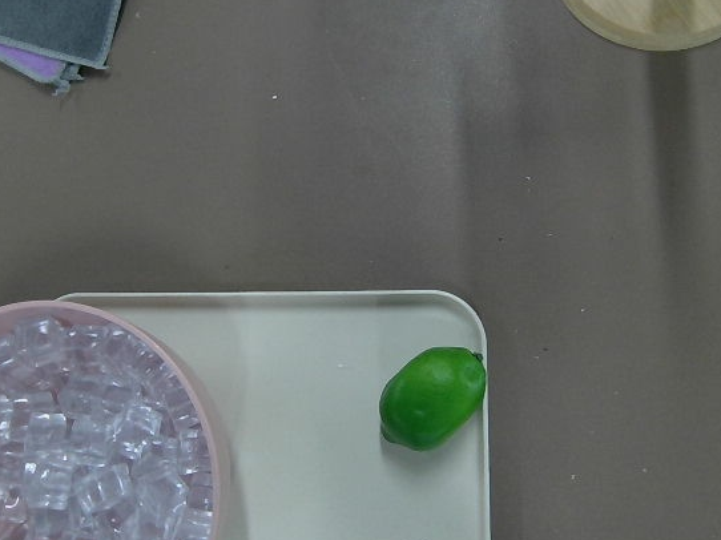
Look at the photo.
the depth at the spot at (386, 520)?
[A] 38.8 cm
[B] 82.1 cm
[A]
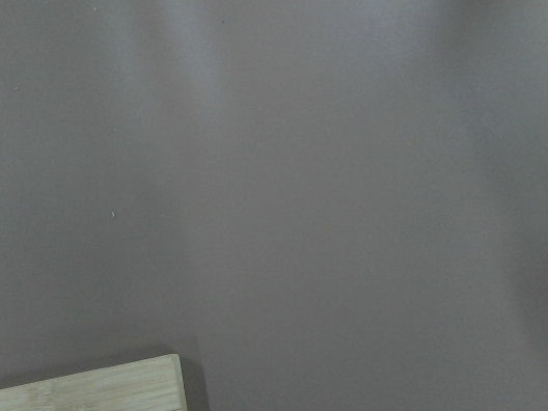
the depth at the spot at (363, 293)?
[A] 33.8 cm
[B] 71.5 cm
[A]
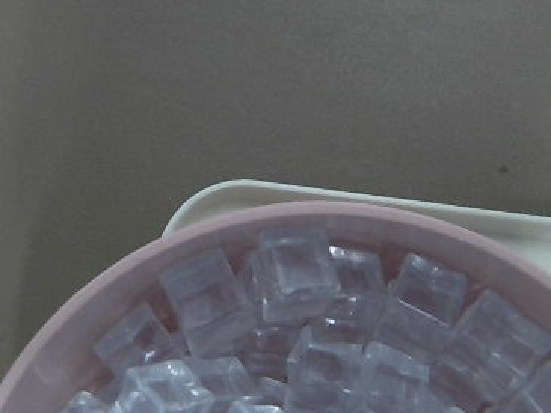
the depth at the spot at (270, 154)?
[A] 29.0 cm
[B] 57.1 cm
[A]
